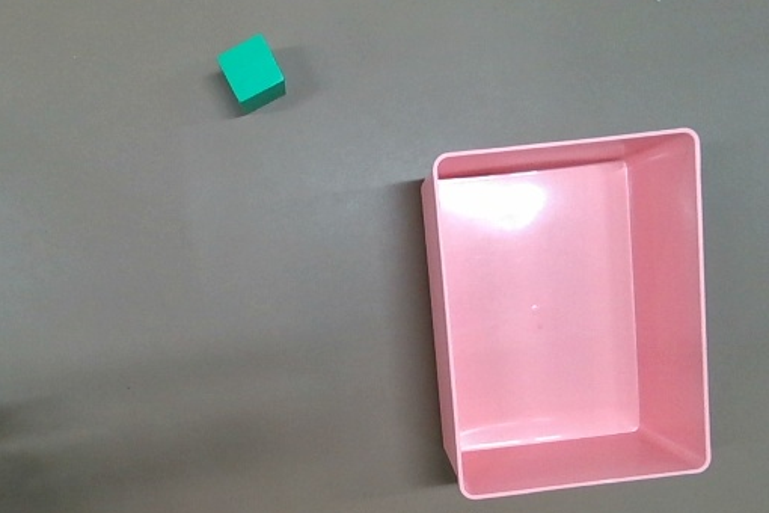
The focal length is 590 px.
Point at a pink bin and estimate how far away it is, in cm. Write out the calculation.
Pixel: (567, 245)
Edge pixels: (558, 143), (587, 482)
Size in pixels = √((587 − 558)² + (482 − 143)²) = 340 px
Real size ≈ 32.5 cm
Depth = focal length × real size / size in pixels = 590 × 32.5 / 340 = 56.4 cm
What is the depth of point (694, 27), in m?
0.598
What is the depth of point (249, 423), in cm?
63.9
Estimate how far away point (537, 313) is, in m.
0.630
